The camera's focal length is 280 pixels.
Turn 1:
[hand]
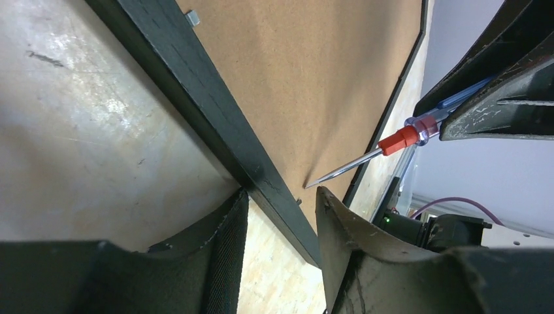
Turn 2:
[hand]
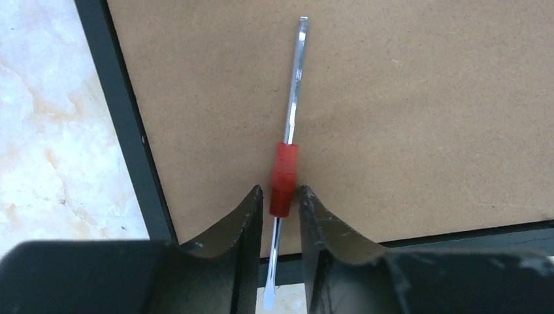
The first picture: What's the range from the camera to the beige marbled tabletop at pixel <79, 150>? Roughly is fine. I'd estimate 8cm.
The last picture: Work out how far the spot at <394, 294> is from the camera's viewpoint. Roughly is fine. Maybe 3cm.
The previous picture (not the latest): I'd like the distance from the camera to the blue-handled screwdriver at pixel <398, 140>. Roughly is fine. Around 18cm.
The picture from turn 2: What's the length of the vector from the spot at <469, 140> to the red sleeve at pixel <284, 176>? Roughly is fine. I'd say 9cm.
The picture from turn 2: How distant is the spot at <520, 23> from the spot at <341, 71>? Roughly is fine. ~8cm
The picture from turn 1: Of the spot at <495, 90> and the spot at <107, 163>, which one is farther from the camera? The spot at <495, 90> is further away.
